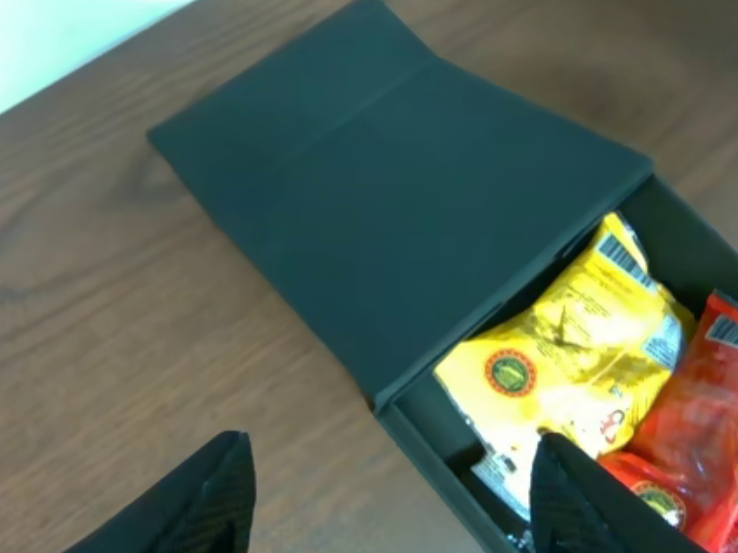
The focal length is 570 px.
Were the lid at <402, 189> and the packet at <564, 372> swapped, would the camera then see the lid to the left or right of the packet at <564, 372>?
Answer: Right.
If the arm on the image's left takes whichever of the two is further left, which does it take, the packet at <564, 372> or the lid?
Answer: The lid.
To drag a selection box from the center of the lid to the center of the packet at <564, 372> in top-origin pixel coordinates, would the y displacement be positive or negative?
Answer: Positive.
